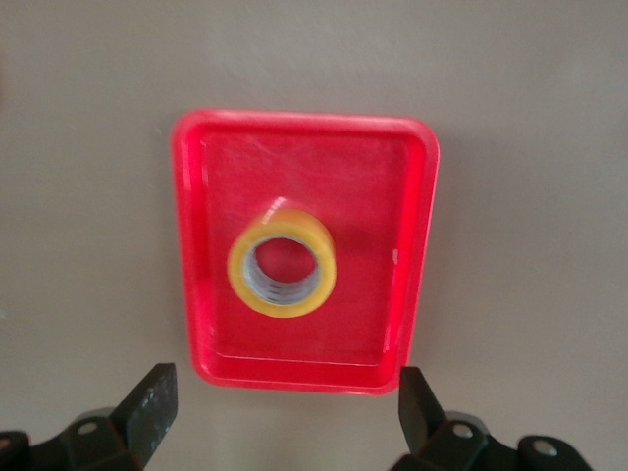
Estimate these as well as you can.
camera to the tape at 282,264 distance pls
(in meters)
The tape at 282,264 sits about 0.453 meters away.

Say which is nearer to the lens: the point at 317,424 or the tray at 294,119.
It's the tray at 294,119.

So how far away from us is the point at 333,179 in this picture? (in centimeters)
Depth: 41.4 centimeters.

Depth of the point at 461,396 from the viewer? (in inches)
Looks like 20.0 inches.

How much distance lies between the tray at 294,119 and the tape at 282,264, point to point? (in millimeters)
Looks like 169 millimeters.

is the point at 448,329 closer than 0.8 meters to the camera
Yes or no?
Yes

